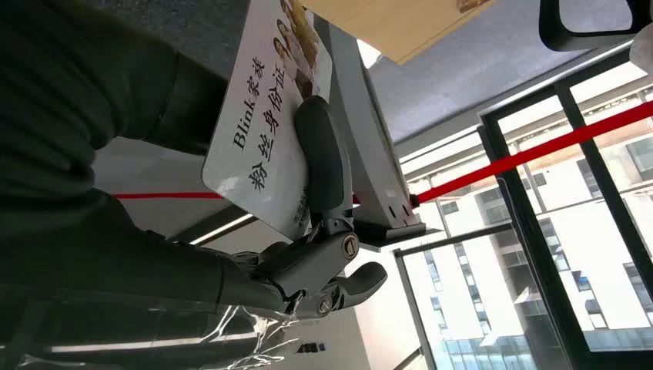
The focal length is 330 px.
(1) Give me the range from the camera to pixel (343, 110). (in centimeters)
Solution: 126.9 cm
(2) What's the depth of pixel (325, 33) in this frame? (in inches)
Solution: 50.9 in
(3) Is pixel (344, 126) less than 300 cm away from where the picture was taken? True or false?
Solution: True
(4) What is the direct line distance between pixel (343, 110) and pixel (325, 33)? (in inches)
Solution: 12.5 in
